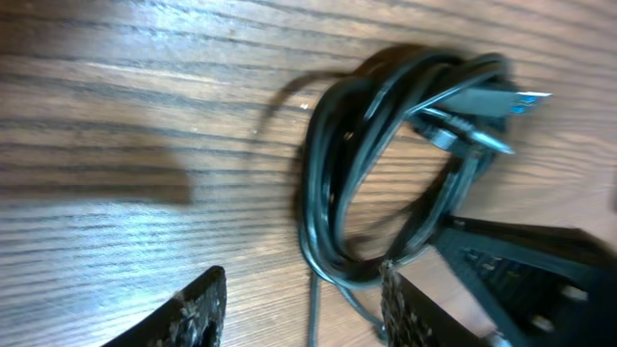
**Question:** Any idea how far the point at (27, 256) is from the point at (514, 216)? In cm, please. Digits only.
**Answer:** 33.5

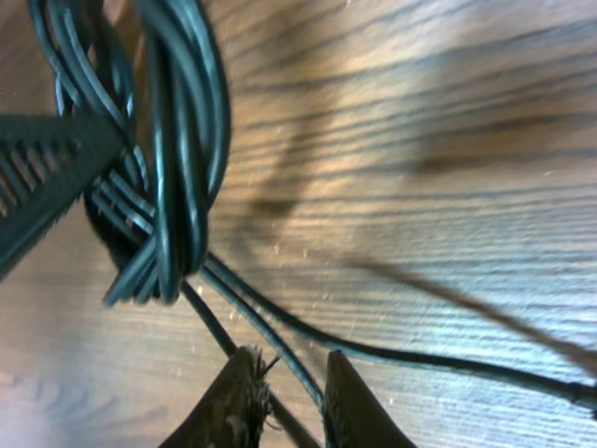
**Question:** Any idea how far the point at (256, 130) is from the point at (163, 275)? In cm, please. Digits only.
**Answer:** 7.1

